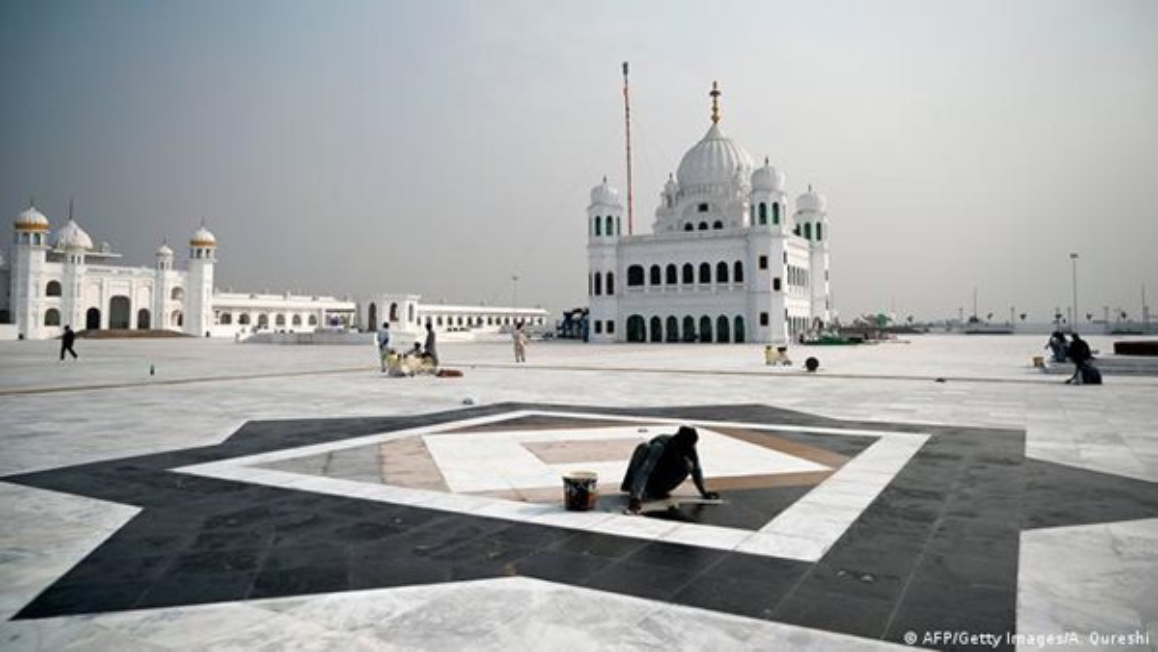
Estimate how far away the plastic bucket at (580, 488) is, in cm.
557.0
